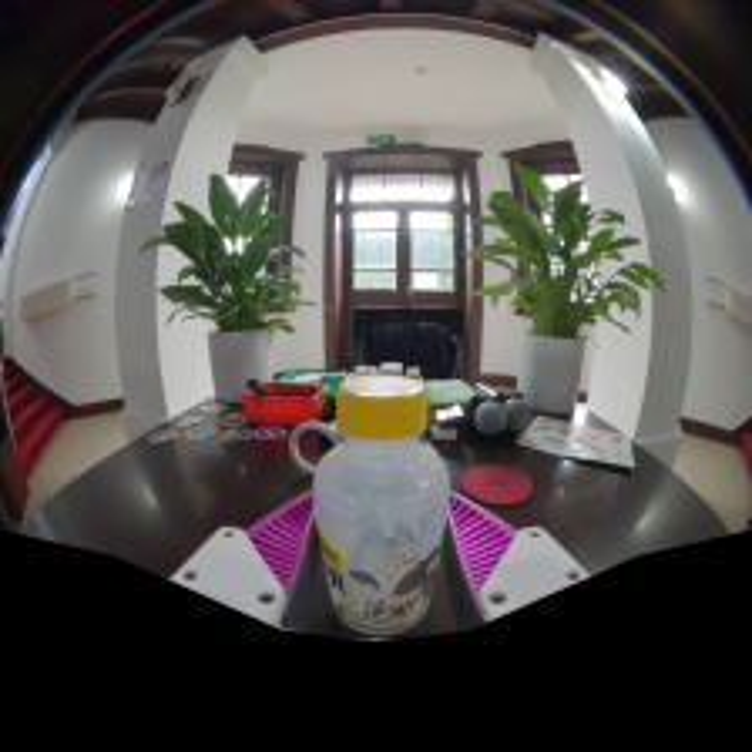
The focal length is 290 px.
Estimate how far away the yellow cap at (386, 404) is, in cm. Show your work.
Physical size ≈ 3.2 cm
Edge pixels: (337, 404), (428, 404)
Size in the image = 428 - 337 = 91 px
Distance = focal length × physical size / size in the image = 290 × 3.2 / 91 = 10.2 cm
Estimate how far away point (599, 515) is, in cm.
22.0
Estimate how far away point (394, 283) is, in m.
3.65
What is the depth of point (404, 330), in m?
1.03
